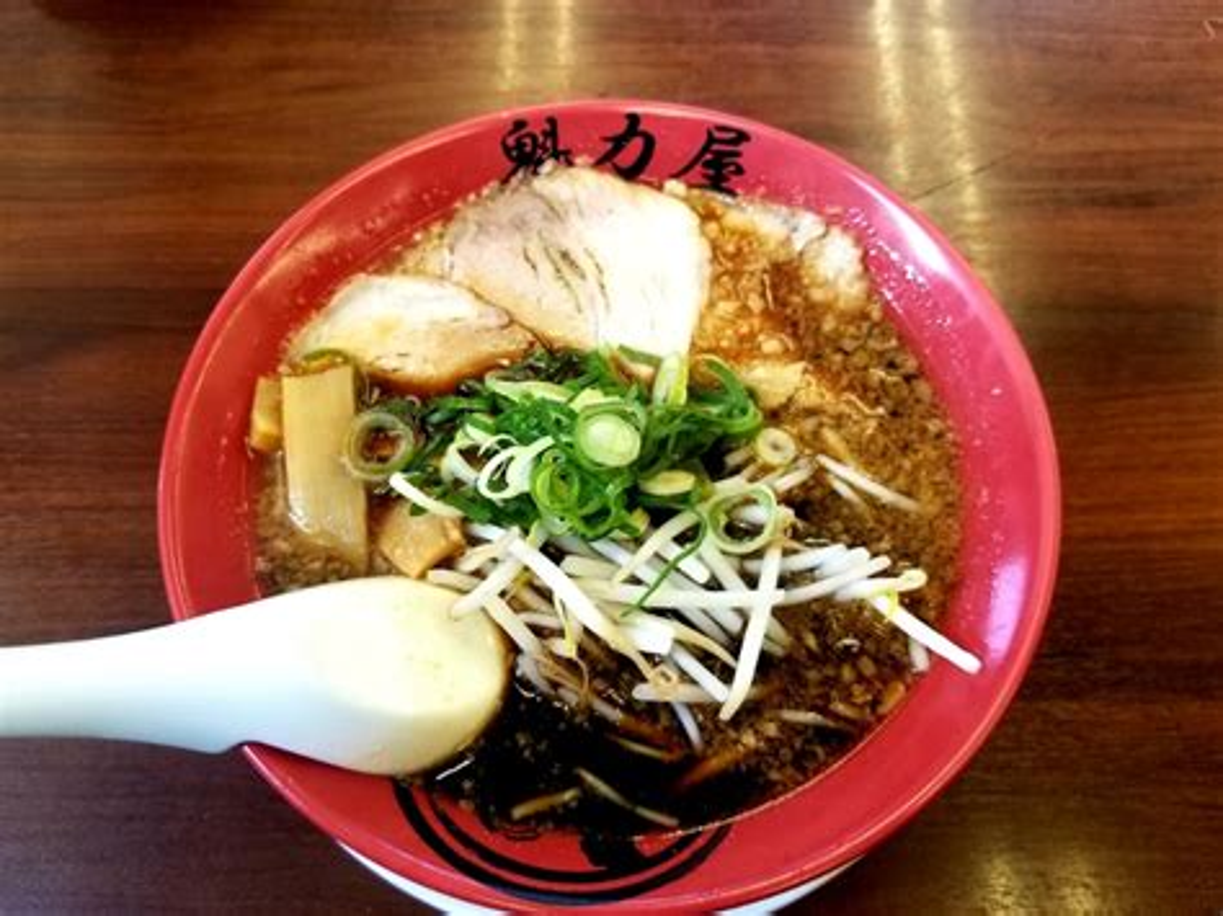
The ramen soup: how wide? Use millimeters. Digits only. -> 158
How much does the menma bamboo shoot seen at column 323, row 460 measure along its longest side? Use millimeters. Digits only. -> 43
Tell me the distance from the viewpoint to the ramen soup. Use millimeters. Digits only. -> 382
